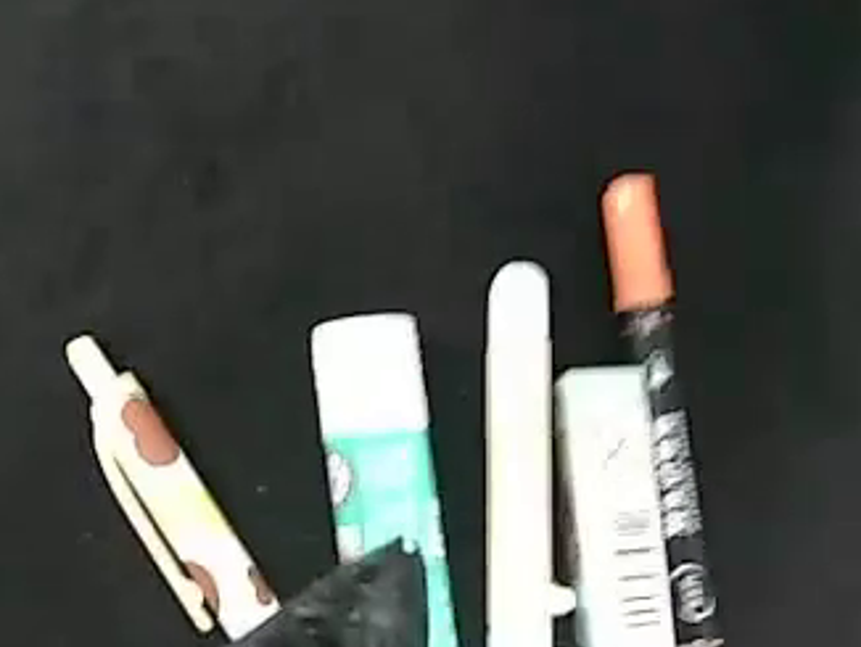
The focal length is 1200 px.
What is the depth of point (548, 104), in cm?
25.3
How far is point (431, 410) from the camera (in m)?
0.245
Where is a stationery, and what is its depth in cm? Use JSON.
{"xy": [600, 532], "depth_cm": 23.5}
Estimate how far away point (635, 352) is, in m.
0.248
